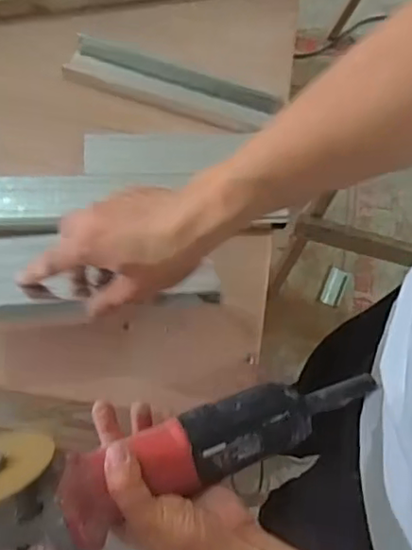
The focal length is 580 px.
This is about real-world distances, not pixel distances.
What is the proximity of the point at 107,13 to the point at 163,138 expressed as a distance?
0.176m

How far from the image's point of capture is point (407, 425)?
1.138 ft

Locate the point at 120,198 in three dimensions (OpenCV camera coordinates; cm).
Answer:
(-6.4, -5.5, 43.8)

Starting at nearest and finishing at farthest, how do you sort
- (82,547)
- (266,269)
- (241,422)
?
(82,547), (241,422), (266,269)

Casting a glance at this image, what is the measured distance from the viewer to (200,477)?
411 mm

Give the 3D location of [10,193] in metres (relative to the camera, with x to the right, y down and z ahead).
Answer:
(-0.190, -0.078, 0.571)

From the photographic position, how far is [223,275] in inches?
23.29

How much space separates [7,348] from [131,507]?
22.8 cm

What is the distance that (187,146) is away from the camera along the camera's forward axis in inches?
24.03

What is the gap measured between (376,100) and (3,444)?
33.8cm

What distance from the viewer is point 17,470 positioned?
0.371 meters

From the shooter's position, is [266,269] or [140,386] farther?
[266,269]

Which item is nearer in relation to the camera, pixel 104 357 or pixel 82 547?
pixel 82 547

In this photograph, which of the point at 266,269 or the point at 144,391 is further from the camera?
the point at 266,269

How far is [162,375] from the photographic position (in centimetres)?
54.6

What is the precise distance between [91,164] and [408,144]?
319mm

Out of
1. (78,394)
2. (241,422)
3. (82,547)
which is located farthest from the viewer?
(78,394)

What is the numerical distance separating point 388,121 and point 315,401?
21.1 cm

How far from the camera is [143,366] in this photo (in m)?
0.548

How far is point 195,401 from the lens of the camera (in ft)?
1.780

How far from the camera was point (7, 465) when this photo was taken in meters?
0.379

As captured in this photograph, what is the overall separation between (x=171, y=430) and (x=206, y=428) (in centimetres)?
2.6

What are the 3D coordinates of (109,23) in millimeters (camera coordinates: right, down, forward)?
(-107, -273, 669)
